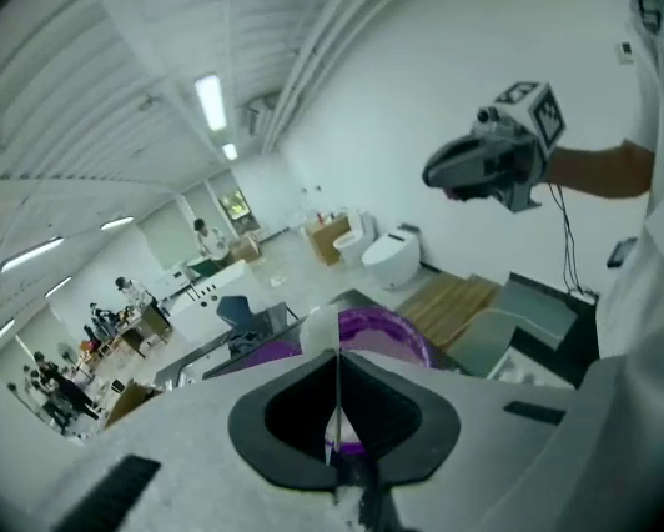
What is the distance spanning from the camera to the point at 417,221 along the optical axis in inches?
73.38

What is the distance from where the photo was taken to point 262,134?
3.435 m

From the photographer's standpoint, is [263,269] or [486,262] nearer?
[486,262]

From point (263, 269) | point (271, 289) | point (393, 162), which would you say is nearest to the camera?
point (393, 162)

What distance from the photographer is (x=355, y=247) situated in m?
2.552

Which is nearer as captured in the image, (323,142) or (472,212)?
(472,212)

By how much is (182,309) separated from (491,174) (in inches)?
135.06

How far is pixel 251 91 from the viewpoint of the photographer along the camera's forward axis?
1.831m

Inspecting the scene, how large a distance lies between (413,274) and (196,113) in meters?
3.251

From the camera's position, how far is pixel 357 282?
242.1 centimetres

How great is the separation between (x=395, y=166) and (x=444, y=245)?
94.0 centimetres

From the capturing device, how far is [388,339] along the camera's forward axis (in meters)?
0.257

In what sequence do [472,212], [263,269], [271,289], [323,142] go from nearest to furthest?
[472,212], [323,142], [271,289], [263,269]

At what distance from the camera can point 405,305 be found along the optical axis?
5.621 ft

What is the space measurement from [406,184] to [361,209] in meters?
1.046

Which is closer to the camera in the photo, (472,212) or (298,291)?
(472,212)

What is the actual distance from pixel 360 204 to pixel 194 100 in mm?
2491

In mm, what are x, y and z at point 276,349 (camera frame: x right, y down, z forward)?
(-142, 215, 456)

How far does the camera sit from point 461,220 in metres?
1.390

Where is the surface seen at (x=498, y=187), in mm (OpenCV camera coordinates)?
(216, -99, 186)

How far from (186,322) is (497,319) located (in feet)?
12.256

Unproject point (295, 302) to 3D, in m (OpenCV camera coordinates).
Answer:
(-0.511, 0.517, 2.585)

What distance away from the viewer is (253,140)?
12.023 ft
